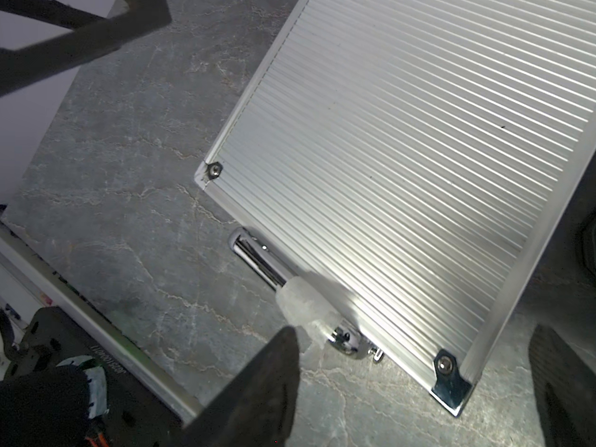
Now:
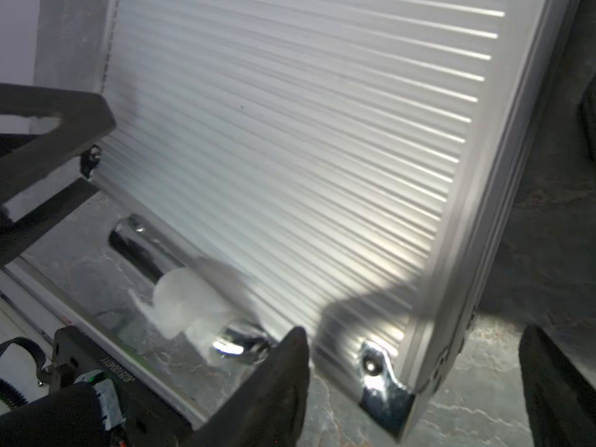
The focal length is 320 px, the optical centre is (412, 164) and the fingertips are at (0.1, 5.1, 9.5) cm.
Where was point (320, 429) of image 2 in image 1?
[330, 435]
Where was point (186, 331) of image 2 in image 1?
[306, 325]
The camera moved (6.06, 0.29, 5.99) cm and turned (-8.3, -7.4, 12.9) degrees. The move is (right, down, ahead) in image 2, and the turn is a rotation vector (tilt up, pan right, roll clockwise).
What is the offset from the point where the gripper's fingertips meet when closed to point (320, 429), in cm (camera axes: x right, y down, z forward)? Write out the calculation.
Match in image 1: (330, 435)
Lens distortion: small
Corrected for the turn = (330, 435) rotated by (8.3, 7.4, -12.9) degrees = (429, 367)
Parallax in x = 429 - 320 = 109 px
Pixels from centre = 429 - 412 = 17 px
Depth = (focal length × move right - pixels from centre × move ahead) / parallax = (320 × 6.06 - 17 × 5.99) / 109 = (1939.2 - 101.83) / 109 = 1837.37 / 109 = 16.9 cm
Right of the camera ≈ -4.9 cm
Down from the camera ≈ 13.0 cm
Offset = (right, down, depth) - fingertips = (-4.9, 13.0, 16.9) - (0.1, 5.1, 9.5) = (-5.0, 7.9, 7.4) cm
Between the fingers? no
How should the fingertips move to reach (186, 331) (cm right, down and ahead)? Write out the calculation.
Match in image 1: (306, 325)
Lens distortion: small
Corrected for the turn = (306, 325) rotated by (8.3, 7.4, -12.9) degrees = (385, 281)
Parallax in x = 385 - 186 = 199 px
Pixels from centre = 385 - 412 = -27 px
Depth = (focal length × move right - pixels from centre × move ahead) / parallax = (320 × 6.06 - (-27) × 5.99) / 199 = (1939.2 - (-161.73)) / 199 = 2100.93 / 199 = 10.6 cm
Right of the camera ≈ -7.5 cm
Down from the camera ≈ 5.2 cm
Offset = (right, down, depth) - fingertips = (-7.5, 5.2, 10.6) - (0.1, 5.1, 9.5) = (-7.6, 0.1, 1.1) cm
Between the fingers? no
